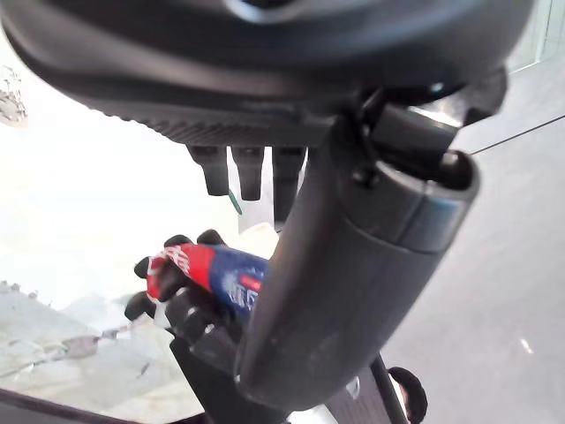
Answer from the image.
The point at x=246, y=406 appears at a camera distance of 14.9 centimeters.
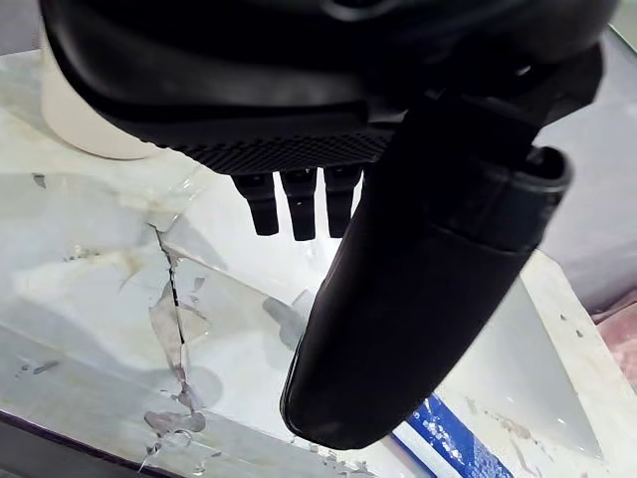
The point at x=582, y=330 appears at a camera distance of 53.6 centimeters.
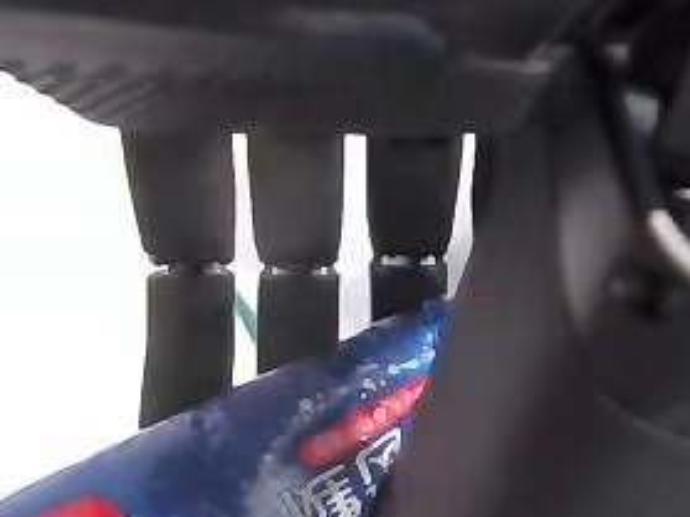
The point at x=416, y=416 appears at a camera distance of 8.0 centimeters.
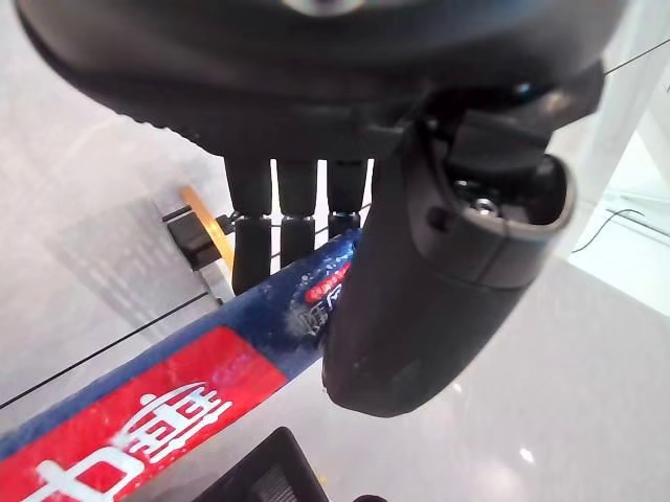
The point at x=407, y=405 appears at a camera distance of 8.5 centimeters.
